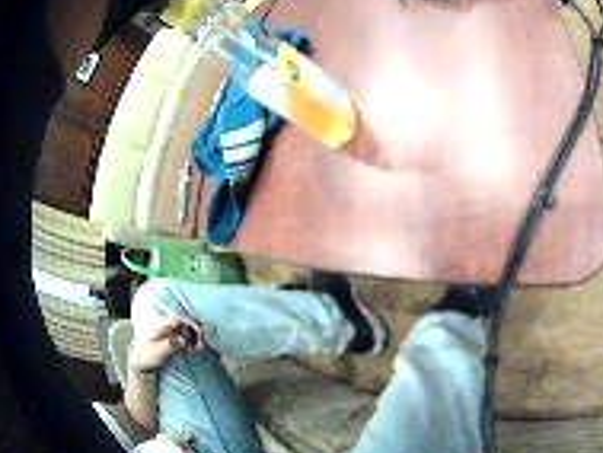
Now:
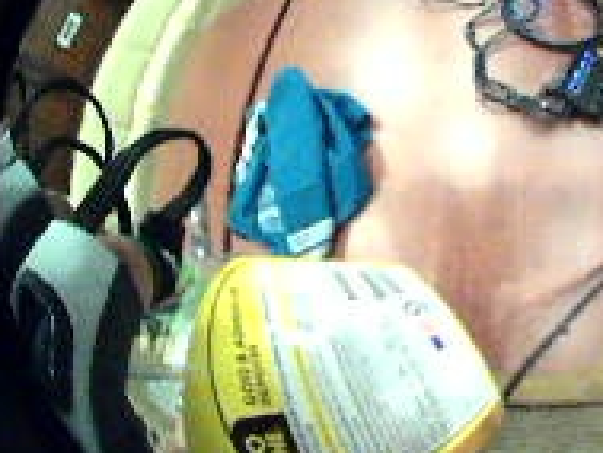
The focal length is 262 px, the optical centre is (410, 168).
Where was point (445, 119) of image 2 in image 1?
[371, 23]
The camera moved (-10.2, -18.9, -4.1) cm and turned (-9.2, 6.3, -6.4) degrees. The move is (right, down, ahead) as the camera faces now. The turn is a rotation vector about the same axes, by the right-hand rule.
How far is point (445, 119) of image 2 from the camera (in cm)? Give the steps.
Match in image 1: (371, 23)
Lens distortion: too large to triangulate
Estimated depth ≈ 31.2 cm
